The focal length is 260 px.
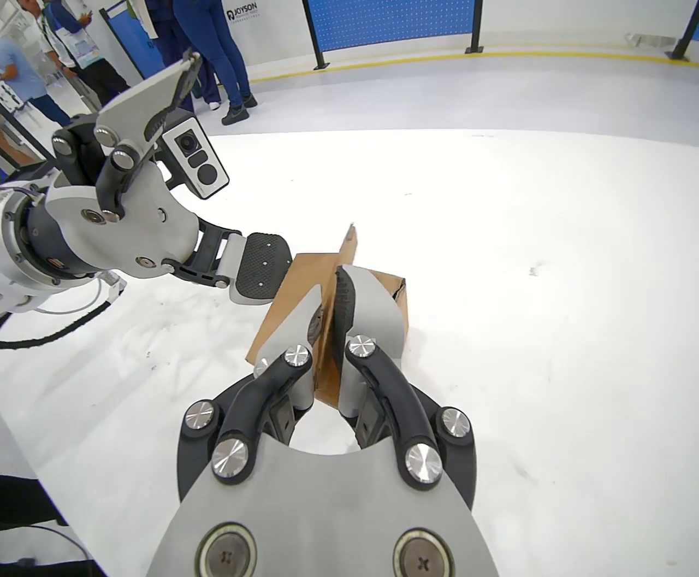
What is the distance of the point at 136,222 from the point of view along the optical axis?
14.4 cm

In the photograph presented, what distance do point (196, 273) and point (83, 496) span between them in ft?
0.803

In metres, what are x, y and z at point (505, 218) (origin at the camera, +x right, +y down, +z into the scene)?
(0.183, -0.070, 0.265)

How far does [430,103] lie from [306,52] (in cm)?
161.8

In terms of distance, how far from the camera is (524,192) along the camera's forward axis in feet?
0.908

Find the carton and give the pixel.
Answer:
(284, 303)

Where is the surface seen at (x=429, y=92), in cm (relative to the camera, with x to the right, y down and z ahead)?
(73.1, -142.8, 186.0)

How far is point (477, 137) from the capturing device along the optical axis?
348 millimetres

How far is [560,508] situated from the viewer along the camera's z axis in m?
0.142

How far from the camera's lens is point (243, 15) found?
95.18 inches

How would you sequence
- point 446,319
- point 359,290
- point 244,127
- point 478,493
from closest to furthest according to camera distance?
point 359,290 → point 478,493 → point 446,319 → point 244,127

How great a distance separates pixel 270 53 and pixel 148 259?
3.510 meters

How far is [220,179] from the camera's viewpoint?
23.7 centimetres

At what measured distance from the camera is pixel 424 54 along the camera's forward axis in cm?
221.0

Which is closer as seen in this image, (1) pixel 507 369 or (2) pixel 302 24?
(1) pixel 507 369

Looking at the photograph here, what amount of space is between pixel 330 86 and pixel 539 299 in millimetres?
2801

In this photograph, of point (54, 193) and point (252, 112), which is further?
point (252, 112)

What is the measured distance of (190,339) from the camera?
28.8cm
